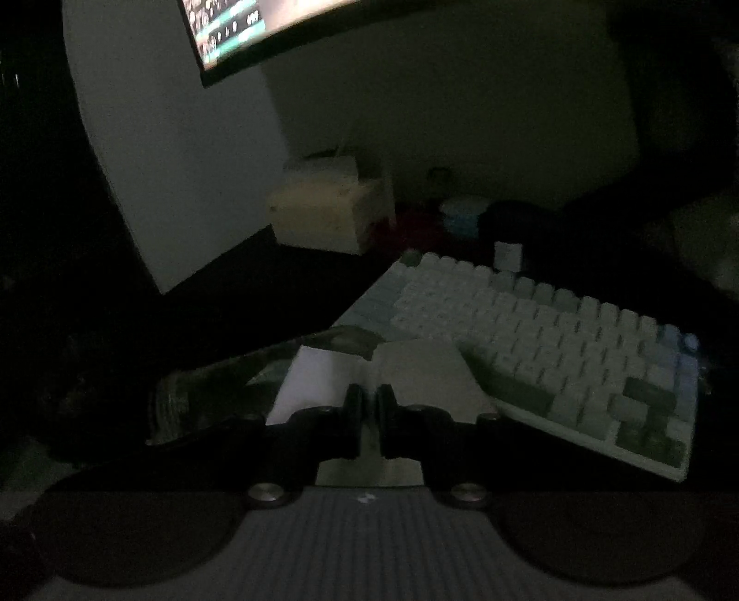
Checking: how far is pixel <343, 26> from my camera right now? About 16.0 centimeters.
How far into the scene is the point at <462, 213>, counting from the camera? About 36.6 centimeters.
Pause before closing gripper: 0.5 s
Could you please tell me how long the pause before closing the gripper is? The pause before closing the gripper is 0.5 s.
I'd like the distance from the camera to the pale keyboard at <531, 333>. About 24.5 centimeters.
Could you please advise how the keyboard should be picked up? Gently by its edges, avoiding the keys.
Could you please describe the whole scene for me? This is a very dimly lit desk seen from just behind a gripper, with a pale keyboard lying at an angle on the right. A cream box and some dark, indistinct items sit towards the back, and part of a lit screen shows at the top.
